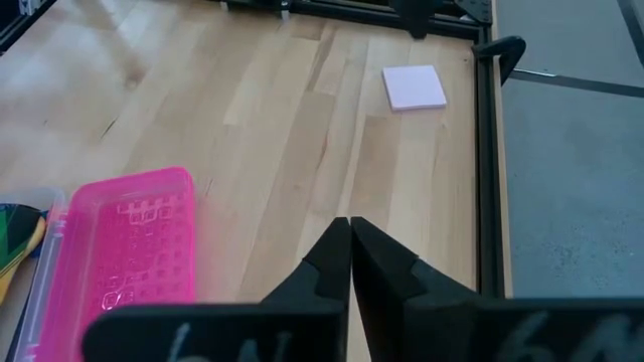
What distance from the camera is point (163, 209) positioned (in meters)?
0.371

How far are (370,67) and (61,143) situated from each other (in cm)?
43.7

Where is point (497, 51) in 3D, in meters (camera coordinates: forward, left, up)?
(0.472, -0.259, 0.188)

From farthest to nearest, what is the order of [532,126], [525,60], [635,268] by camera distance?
[525,60] → [532,126] → [635,268]

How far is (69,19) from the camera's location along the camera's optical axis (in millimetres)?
540

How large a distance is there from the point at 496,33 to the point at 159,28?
0.542 meters

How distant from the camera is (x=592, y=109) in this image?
1583mm

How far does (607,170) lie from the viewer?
4.664 ft

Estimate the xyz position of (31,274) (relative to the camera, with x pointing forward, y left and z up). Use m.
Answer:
(0.334, 0.299, -0.097)

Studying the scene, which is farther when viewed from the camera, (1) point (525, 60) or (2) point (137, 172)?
(1) point (525, 60)

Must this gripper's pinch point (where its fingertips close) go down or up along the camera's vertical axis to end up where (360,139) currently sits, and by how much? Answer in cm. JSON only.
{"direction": "up", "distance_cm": 7.3}

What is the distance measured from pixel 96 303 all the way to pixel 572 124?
1.916 meters

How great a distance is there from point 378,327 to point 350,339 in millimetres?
267

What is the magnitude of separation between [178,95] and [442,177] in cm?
37.7

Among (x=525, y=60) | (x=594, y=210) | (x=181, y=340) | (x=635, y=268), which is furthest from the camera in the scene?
(x=525, y=60)

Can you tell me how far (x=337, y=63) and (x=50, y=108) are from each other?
16.20 inches

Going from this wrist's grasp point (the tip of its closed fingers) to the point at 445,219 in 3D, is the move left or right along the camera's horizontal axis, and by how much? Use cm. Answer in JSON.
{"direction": "right", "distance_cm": 13.3}

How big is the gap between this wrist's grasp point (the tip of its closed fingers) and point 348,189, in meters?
0.286

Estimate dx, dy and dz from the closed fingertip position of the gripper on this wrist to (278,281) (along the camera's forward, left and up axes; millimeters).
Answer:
(233, 55, -87)

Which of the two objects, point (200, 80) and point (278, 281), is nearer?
point (278, 281)

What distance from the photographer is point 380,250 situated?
0.081 meters

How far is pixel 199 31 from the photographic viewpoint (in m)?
0.528

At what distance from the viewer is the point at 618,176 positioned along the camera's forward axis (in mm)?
1408

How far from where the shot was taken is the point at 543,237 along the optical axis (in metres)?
1.278

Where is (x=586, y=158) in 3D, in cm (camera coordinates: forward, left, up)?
(145.2, -119.6, 10.0)

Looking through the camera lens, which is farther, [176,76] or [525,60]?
[525,60]

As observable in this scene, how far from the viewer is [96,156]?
41.3cm
